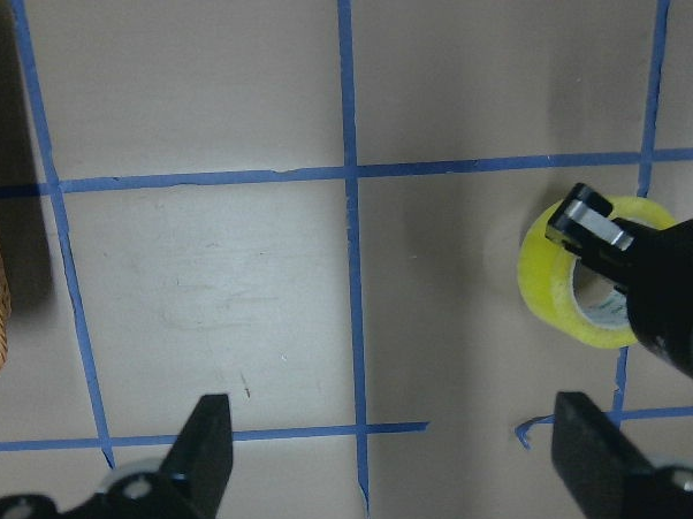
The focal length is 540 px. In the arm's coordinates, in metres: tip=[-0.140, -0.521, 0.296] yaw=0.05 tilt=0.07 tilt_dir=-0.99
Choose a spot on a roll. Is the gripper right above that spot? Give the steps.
Roll: pixel (546, 267)
Spot straight below the gripper: (360, 225)
Gap right in the picture: about 0.128 m
Gap up in the picture: about -0.019 m
Picture right, in the arm's axes = (cos(yaw), sin(yaw)) = (cos(0.05), sin(0.05)) = (0.999, 0.050)
Picture up, in the arm's axes = (-sin(yaw), cos(yaw)) = (-0.050, 0.999)
Move = gap right * picture right + gap up * picture up = 0.128 * (0.999, 0.050) + (-0.019) * (-0.050, 0.999) = (0.129, -0.013) m
New position = tip + move = (-0.140, -0.521) + (0.129, -0.013) = (-0.011, -0.534) m
Distance to move = sqrt(0.129^2 + (-0.013)^2) = 0.130 m
Lined up (within 0.02 m)? 0.130 >= 0.02, so no
